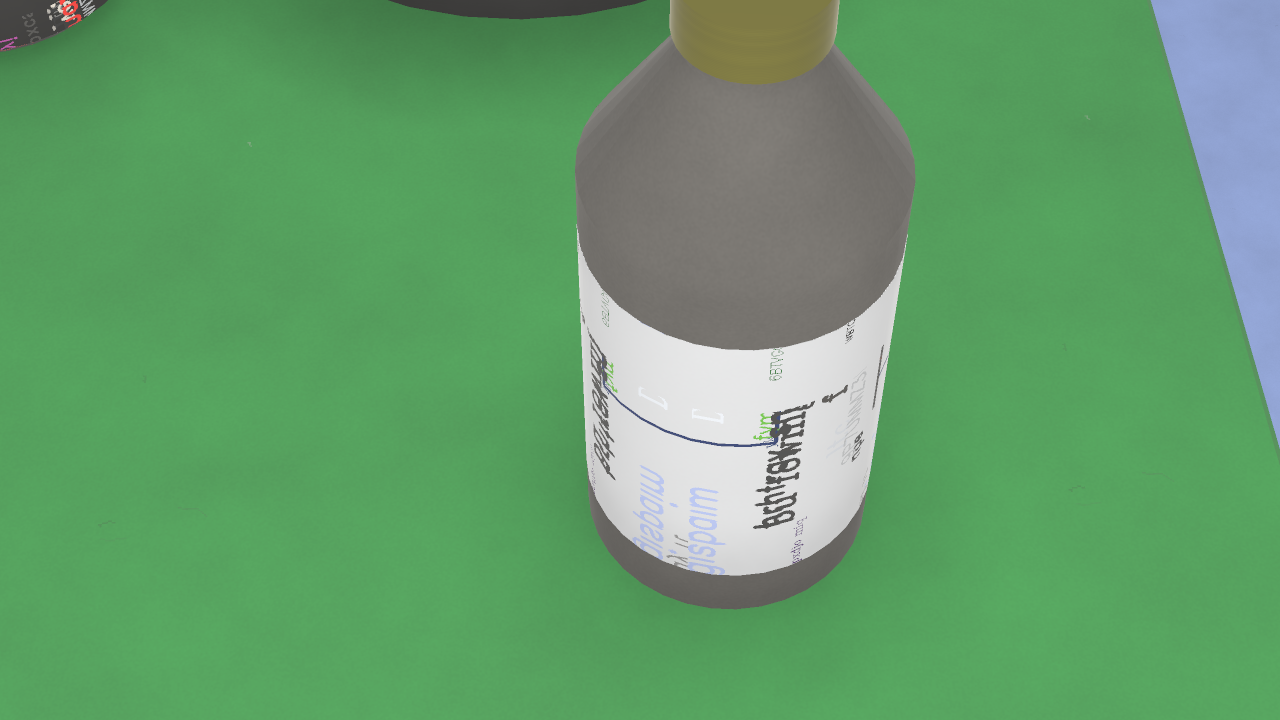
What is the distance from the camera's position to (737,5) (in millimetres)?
343

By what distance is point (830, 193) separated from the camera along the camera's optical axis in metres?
0.36

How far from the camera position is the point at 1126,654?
1.478ft

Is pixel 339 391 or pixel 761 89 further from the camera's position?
pixel 339 391

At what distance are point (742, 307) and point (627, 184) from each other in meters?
0.03

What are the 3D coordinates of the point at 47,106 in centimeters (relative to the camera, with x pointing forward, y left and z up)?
(55.6, 16.5, 7.1)

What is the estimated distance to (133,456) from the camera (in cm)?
48.4

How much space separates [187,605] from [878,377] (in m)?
0.17

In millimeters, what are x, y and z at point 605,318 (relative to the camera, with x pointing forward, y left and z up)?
(396, 7, 8)

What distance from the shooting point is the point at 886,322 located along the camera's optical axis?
401 mm

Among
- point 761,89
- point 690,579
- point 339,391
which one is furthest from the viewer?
point 339,391

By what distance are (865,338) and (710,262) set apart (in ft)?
0.15

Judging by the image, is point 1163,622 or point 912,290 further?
point 912,290

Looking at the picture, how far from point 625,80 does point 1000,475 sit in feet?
0.51

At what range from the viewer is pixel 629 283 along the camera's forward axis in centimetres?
37.9

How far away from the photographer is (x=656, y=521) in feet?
1.43

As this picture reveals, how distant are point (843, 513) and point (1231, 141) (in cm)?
102.7

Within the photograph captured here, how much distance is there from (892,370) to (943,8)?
13.4cm

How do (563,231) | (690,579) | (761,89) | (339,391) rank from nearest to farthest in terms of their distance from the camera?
(761,89)
(690,579)
(339,391)
(563,231)

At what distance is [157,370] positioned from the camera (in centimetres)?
50.0

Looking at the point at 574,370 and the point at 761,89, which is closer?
the point at 761,89

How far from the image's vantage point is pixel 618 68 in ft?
1.85

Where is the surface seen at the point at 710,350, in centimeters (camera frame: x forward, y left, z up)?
(38.2, -1.3, 0.2)
